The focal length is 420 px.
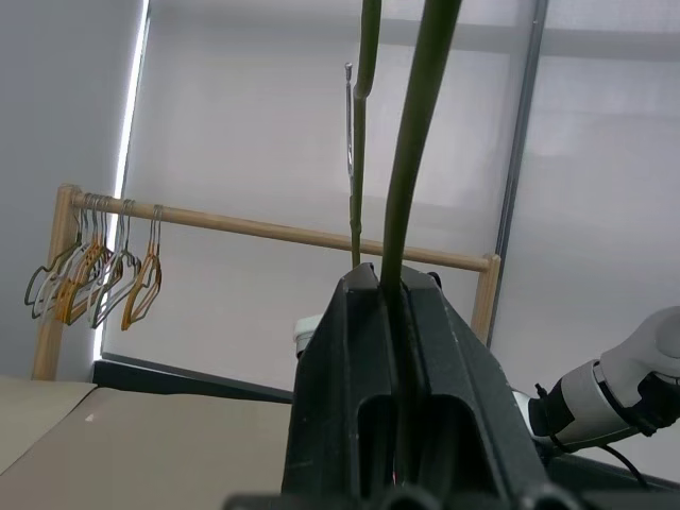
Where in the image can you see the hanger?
[409, 159]

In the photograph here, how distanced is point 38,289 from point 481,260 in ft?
2.481

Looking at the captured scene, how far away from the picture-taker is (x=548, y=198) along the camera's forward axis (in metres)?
0.990

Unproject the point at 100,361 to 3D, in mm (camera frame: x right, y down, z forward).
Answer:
(-652, 292, 1133)

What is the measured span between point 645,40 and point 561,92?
0.197 m

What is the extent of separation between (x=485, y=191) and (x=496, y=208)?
0.050 m

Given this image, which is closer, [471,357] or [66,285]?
[471,357]

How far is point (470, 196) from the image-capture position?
102.9cm

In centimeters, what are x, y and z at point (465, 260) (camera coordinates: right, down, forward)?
(24.1, 1.1, 79.8)

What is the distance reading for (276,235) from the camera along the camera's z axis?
788mm

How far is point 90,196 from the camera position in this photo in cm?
73.5

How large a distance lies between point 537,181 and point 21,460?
1.072 metres

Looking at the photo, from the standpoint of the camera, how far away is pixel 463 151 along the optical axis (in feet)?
3.360

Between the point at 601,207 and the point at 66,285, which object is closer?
the point at 66,285

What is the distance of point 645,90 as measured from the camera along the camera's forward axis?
3.062 ft

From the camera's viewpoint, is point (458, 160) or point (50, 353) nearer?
point (50, 353)

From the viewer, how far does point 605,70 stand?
948 mm

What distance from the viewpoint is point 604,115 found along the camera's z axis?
956 millimetres
